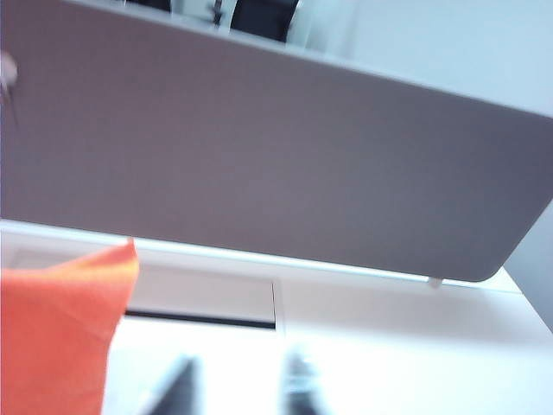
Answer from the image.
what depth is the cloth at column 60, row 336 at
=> 30.7 centimetres.
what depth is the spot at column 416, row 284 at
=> 73.3 centimetres.
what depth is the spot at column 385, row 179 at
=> 57.9 centimetres.
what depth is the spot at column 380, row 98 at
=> 50.3 centimetres.
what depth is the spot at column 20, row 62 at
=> 44.8 centimetres.
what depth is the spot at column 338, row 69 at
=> 47.6 centimetres.
